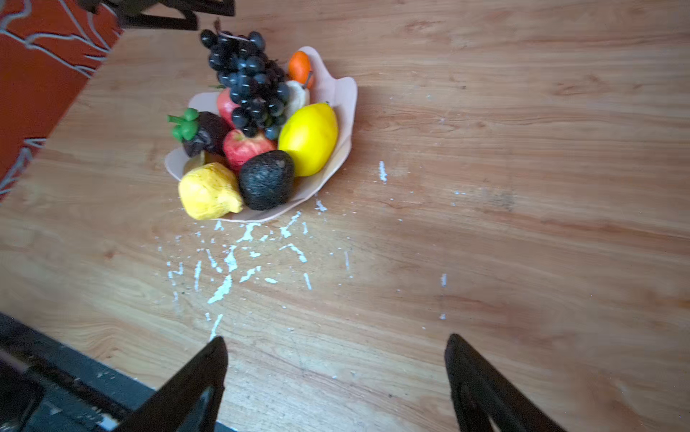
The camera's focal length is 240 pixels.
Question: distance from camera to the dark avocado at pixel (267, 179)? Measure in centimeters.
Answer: About 24.1 cm

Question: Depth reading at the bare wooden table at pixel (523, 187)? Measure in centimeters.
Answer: About 26.7 cm

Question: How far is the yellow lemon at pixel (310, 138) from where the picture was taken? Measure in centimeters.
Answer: About 27.1 cm

